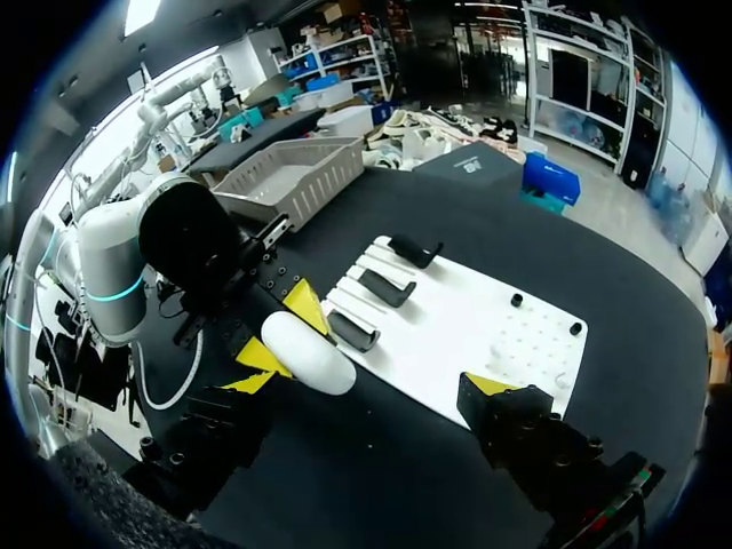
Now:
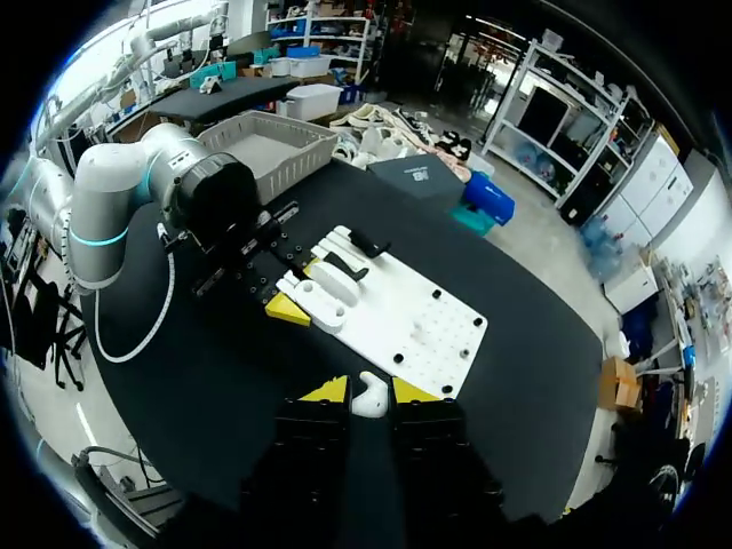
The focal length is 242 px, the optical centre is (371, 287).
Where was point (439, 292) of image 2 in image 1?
[520, 296]
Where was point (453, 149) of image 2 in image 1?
[499, 134]
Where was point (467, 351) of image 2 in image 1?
[565, 374]
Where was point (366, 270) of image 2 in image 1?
[414, 284]
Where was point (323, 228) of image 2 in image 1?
[362, 243]
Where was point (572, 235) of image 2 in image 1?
[639, 200]
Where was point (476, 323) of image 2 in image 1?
[573, 331]
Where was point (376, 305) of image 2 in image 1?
[435, 328]
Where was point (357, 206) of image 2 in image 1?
[400, 210]
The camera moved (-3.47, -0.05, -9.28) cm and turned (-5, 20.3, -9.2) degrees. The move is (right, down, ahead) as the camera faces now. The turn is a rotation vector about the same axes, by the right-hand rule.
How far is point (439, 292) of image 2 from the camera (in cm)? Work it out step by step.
In image 1: (520, 296)
Lens distortion: too large to triangulate
Estimated depth ≈ 35.8 cm
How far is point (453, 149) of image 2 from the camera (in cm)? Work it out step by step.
In image 1: (499, 134)
Lens distortion: too large to triangulate
Estimated depth ≈ 108.5 cm
